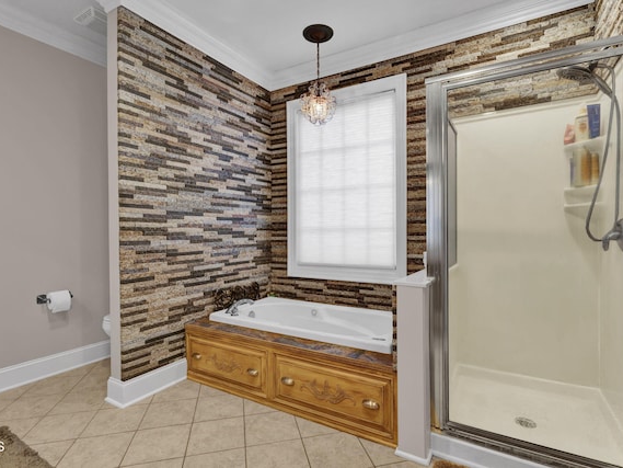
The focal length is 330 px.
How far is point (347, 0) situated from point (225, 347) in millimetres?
2682

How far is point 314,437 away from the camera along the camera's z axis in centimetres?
192

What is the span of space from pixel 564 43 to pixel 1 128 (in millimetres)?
4096

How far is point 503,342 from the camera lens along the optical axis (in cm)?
213

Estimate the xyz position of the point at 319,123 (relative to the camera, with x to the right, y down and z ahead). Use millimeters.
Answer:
(63, -871, 2606)

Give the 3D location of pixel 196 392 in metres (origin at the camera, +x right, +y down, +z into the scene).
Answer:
(-0.85, 1.18, 2.47)

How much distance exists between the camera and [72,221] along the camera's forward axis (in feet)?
9.58

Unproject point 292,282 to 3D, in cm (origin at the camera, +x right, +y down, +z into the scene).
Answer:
(-19, 50, 347)

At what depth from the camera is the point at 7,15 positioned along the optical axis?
248 centimetres

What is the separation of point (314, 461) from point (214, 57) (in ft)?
10.3

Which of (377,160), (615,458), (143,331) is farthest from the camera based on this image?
(377,160)

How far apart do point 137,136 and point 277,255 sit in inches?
69.0

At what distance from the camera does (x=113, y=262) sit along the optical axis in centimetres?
232

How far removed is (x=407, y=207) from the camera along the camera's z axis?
282 centimetres

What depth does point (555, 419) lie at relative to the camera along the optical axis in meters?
1.70

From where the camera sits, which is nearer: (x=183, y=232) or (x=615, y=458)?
(x=615, y=458)

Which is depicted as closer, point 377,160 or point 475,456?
point 475,456

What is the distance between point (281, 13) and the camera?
8.26 ft

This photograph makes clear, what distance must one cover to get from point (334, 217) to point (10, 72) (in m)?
2.80

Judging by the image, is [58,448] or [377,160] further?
[377,160]

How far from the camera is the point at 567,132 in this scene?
1.75 metres

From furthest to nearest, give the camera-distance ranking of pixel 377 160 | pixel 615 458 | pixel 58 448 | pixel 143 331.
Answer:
pixel 377 160
pixel 143 331
pixel 58 448
pixel 615 458

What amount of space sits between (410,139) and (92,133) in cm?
284
